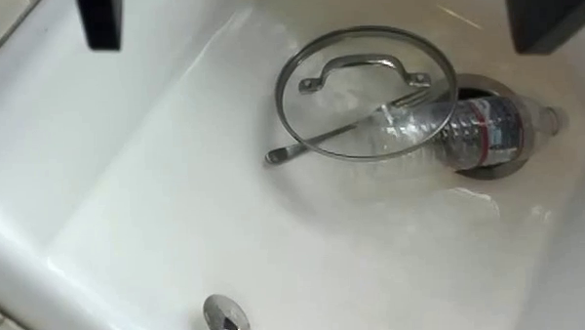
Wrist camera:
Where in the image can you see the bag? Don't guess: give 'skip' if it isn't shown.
skip
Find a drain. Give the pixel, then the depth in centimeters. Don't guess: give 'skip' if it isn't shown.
(491,173), 44.4 cm
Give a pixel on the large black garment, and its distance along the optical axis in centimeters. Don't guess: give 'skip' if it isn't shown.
skip
